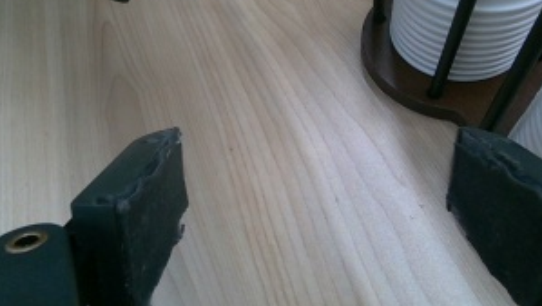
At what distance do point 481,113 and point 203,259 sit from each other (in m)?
0.158

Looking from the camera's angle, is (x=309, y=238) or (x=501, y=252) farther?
(x=309, y=238)

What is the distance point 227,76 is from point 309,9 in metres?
0.077

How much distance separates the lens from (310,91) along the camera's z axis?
235 mm

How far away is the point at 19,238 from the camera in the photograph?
0.069 meters

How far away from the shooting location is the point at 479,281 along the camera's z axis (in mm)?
171

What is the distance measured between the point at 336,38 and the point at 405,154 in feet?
0.307

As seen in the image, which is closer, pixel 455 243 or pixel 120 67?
pixel 455 243

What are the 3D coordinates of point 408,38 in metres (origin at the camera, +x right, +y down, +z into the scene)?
(0.074, -0.062, 0.206)

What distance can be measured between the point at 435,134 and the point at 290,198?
0.279ft

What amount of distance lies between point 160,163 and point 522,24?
17.7 cm

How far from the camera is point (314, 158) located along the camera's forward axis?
0.696 feet

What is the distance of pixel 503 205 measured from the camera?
0.078 m

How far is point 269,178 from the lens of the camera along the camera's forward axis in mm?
211

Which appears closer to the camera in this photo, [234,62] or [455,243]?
[455,243]

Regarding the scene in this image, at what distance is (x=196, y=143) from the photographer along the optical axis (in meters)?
0.228

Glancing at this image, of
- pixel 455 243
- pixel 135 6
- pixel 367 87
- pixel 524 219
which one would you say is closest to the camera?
pixel 524 219

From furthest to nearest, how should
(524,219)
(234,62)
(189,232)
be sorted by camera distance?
(234,62), (189,232), (524,219)

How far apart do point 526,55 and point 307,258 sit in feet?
0.404

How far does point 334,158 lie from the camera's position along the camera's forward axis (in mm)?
210

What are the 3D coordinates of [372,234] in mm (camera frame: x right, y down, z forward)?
(48, 39, 188)

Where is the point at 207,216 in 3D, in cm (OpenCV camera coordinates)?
(-3.2, 3.2, 20.5)

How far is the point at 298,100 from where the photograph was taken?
233 millimetres
